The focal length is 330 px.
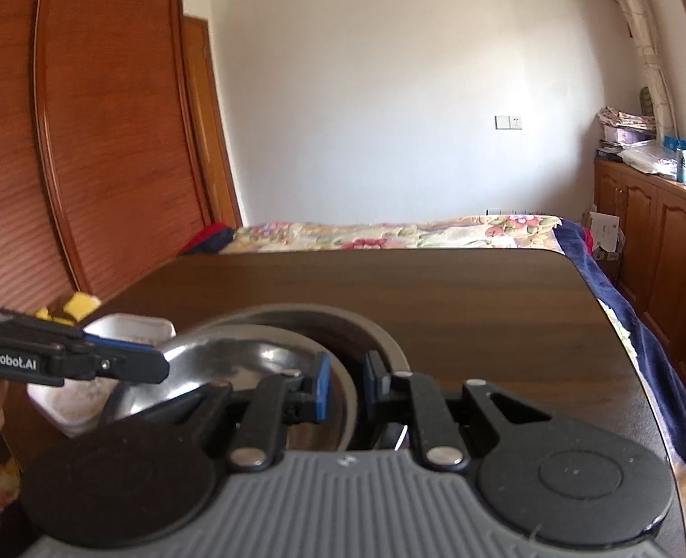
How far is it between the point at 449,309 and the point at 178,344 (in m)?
0.236

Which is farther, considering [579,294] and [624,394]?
[579,294]

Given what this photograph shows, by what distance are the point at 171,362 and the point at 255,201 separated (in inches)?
95.73

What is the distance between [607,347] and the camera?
0.209 metres

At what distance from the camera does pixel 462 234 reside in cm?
123.4

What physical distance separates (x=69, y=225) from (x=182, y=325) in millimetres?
823

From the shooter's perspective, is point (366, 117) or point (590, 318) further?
point (366, 117)

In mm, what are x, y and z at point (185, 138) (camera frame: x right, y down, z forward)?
(-689, -614, 1257)

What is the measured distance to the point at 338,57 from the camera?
1.820 metres

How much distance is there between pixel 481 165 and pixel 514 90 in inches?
21.34

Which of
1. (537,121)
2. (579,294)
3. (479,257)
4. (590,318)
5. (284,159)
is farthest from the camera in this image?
(284,159)

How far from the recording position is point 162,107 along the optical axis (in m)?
1.106

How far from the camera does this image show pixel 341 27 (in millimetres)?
1716

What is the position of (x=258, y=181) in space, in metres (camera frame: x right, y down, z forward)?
(-0.626, -0.724, 2.374)

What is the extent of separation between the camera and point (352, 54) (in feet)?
5.866

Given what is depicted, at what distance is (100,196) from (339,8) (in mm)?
1838

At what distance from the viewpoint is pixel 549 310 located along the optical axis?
274 mm

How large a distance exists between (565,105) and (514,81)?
0.354 m

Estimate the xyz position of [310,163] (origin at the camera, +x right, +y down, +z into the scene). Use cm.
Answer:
(-22.1, -78.5, 219.6)

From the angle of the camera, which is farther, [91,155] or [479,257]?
[91,155]

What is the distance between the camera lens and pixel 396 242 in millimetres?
1267

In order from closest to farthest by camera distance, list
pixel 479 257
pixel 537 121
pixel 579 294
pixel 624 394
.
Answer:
pixel 624 394 → pixel 579 294 → pixel 479 257 → pixel 537 121

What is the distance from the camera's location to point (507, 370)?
21.9 cm
